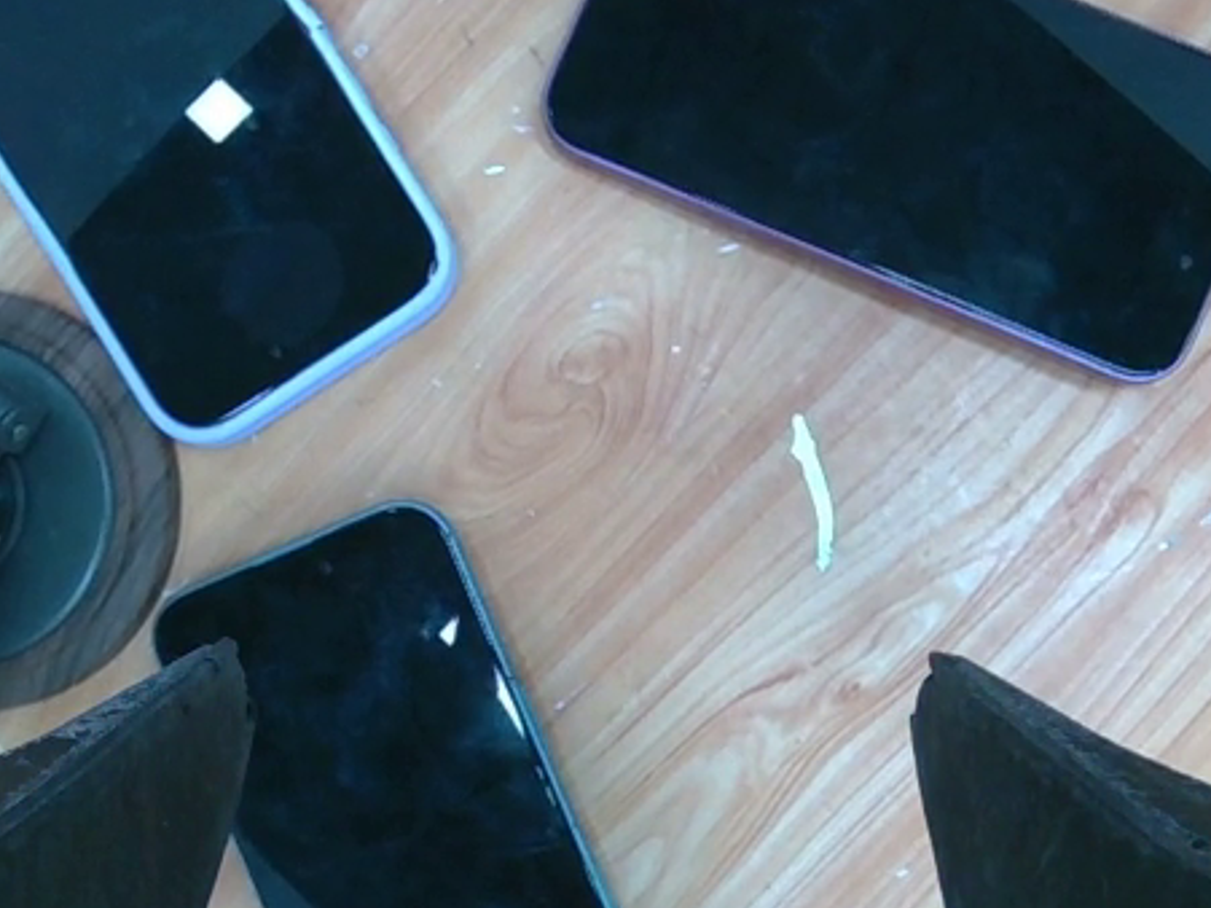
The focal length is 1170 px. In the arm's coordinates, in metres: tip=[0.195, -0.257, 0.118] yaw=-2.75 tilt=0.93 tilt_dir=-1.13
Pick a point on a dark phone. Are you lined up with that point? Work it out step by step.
Dark phone: pixel (874, 98)
Spot straight below the gripper: (610, 639)
Gap right in the picture ≈ 0.054 m
Gap up in the picture ≈ 0.116 m
Picture right, in the arm's axes = (cos(yaw), sin(yaw)) = (cos(-2.75), sin(-2.75)) = (-0.924, -0.382)
Picture up, in the arm's axes = (-sin(yaw), cos(yaw)) = (0.382, -0.924)
Move = gap right · picture right + gap up · picture up = 0.054 · (-0.924, -0.382) + 0.116 · (0.382, -0.924) = (-0.006, -0.128) m
Goal = tip + move = (0.195, -0.257) + (-0.006, -0.128) = (0.189, -0.385) m
Distance to move = √((-0.006)² + (-0.128)²) = 0.128 m
Lined up (within 0.02 m)? 0.128 ≥ 0.02, so no
